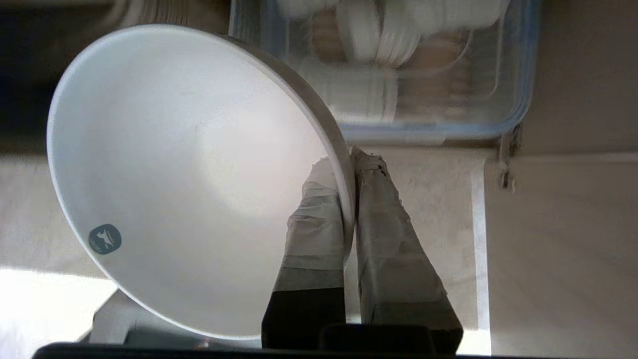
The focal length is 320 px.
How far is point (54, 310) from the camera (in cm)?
86.0
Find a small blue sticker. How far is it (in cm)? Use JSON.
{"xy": [105, 237], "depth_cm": 13.4}
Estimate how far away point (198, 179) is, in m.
0.157
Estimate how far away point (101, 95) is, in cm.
11.8
